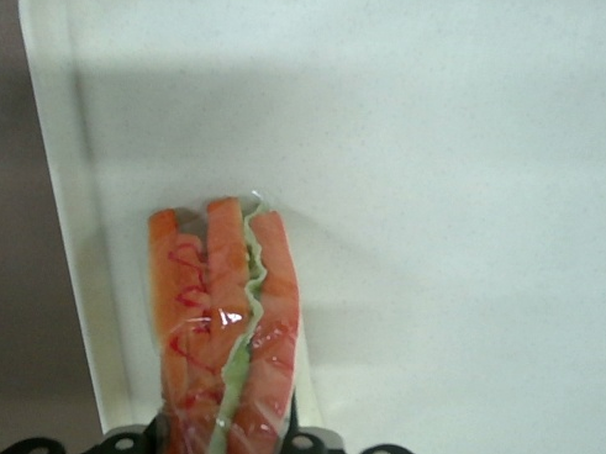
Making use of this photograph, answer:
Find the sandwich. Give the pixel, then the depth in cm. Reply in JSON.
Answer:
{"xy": [226, 358], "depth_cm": 12.4}

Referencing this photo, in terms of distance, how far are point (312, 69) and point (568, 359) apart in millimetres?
168

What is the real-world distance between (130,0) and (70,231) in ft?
0.282

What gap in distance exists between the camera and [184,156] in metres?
0.176

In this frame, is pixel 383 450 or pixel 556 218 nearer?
pixel 383 450

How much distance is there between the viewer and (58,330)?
0.203 m

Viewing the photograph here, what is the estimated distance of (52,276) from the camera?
0.636 ft

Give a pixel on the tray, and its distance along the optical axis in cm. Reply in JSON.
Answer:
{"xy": [465, 135], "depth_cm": 17.9}

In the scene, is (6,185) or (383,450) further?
(6,185)

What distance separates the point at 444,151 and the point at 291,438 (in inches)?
4.58

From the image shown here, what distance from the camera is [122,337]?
0.202 m

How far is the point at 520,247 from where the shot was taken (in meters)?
0.196

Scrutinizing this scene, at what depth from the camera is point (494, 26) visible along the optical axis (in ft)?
0.546

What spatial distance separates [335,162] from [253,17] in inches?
2.23

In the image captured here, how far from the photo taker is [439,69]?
0.170 m

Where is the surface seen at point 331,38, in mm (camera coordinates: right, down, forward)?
(9, -63, 165)

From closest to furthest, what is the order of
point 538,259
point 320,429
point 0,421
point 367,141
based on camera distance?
point 320,429 < point 367,141 < point 538,259 < point 0,421

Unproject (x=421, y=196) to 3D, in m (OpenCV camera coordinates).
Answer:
(0.045, -0.011, 0.186)

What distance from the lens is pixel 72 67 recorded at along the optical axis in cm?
16.2
